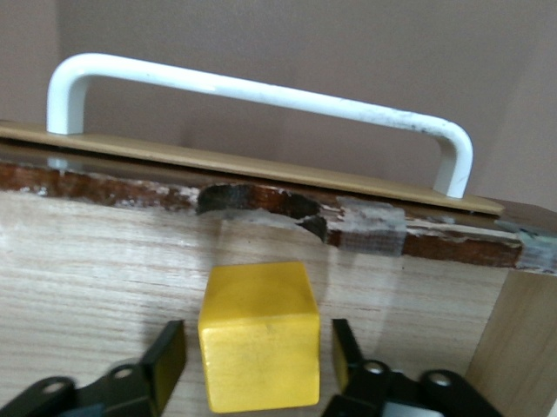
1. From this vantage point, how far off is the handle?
4.6 in
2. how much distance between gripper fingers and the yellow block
1.3 in
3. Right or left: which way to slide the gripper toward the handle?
Left
